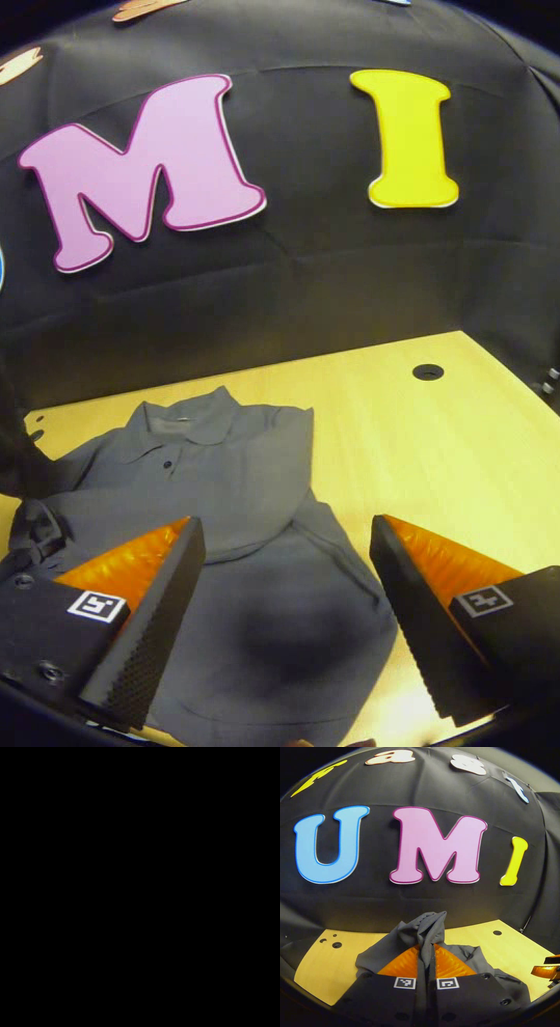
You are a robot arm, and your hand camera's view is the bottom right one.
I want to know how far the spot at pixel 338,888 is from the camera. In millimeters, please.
409
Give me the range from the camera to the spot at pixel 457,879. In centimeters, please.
47.2
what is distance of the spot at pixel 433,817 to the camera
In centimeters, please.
36.8
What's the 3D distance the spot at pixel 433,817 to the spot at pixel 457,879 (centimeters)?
28.2
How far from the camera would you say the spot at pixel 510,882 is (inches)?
21.0
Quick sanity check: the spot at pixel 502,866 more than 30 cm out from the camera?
Yep.
